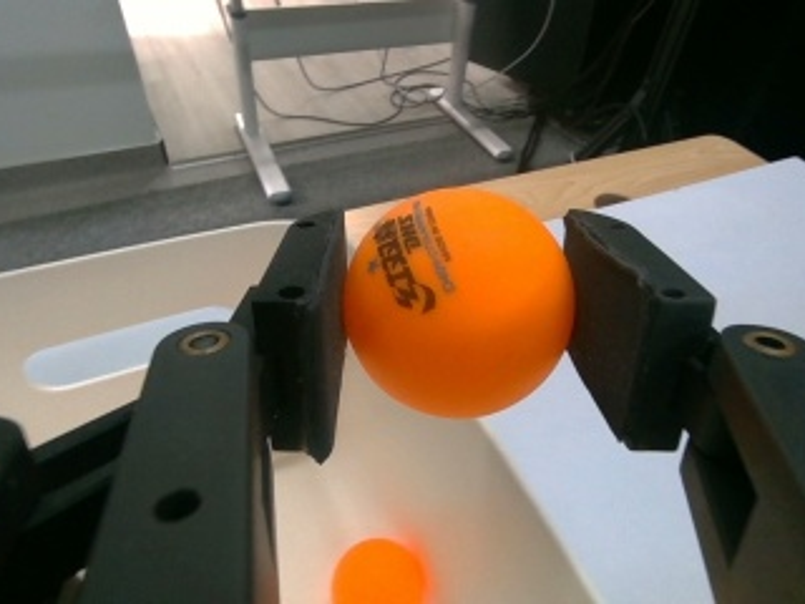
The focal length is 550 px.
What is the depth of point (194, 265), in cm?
21.5
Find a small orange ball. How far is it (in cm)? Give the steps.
Location: (381, 577)
Edge pixels: (335, 571), (423, 571)
Size in the image = 423 - 335 = 88 px
True size ≈ 3.9 cm
Distance from the camera = focal length × true size / size in the image = 550 × 3.9 / 88 = 24.4 cm
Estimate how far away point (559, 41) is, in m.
1.843
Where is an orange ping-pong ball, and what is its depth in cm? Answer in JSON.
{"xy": [459, 298], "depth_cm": 9.3}
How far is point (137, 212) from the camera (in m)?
1.529
